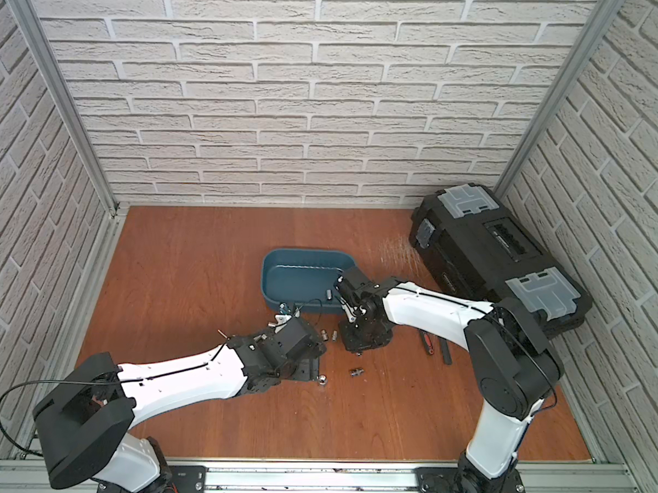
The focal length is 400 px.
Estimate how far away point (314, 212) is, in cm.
123.1
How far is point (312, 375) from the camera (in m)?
0.74
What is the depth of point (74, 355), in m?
0.94
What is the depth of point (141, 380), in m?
0.47
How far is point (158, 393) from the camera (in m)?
0.47
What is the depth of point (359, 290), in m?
0.77
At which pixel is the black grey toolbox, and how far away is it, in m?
(462, 233), 0.954 m
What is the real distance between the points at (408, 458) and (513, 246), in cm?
52.4
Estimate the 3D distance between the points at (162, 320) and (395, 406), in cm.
57.9
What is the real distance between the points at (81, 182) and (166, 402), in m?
0.82
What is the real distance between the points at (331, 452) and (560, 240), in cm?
73.7
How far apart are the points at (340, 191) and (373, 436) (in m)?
0.70
